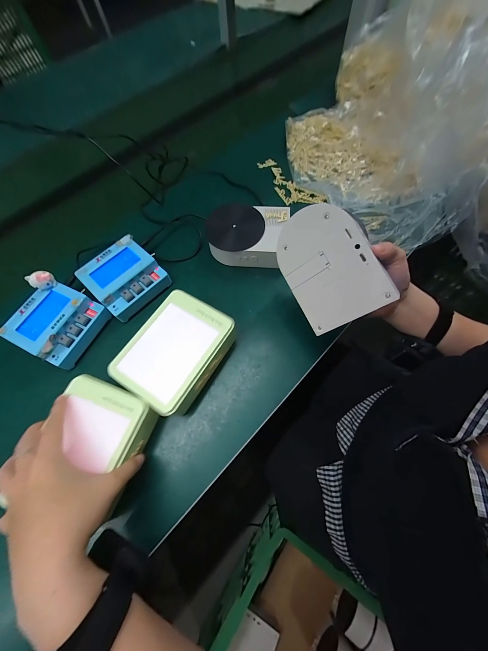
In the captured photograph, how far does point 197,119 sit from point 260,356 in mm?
693

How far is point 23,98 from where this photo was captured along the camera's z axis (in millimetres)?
815

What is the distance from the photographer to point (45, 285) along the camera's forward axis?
0.348m

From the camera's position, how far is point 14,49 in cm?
114.6

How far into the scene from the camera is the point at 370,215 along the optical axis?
0.430 metres

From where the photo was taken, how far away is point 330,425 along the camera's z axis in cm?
46.0

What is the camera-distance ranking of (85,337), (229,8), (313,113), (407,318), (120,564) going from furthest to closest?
(229,8), (313,113), (85,337), (407,318), (120,564)

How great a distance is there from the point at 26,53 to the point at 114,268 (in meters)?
1.723

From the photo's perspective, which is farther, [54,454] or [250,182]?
[250,182]

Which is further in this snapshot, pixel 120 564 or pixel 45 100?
pixel 45 100

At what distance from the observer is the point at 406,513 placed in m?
0.311

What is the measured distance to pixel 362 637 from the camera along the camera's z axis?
53.7 cm

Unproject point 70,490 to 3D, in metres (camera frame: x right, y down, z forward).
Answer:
(-0.151, 0.143, 0.211)

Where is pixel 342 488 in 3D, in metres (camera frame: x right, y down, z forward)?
(0.146, 0.242, 0.360)

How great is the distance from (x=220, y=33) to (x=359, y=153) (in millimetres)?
874

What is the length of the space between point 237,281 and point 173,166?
292mm

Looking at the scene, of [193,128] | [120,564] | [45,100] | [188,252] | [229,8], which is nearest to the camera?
[120,564]

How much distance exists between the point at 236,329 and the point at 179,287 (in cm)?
12.3

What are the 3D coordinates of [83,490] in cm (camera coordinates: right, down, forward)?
(-14.2, 14.6, 21.5)

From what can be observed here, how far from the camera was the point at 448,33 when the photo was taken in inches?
18.74

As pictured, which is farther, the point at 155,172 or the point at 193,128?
the point at 193,128

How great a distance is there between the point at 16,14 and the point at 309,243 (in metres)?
1.871

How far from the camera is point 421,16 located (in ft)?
1.390
